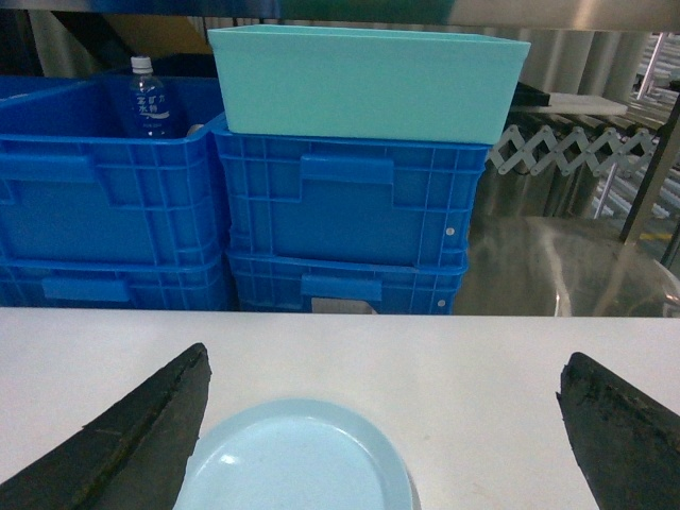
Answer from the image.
### How far sideways must you move the gripper to be aligned with the blue tray at (299, 462) (inches)? Spell it out.
Left two inches.

### How much farther forward along the tool axis is the blue tray at (299, 462) than the fingertips (inches)? Spell it out.
Six inches.

### The blue tray at (299, 462): does the gripper go up or down in its camera picture to point straight at it?
Down.

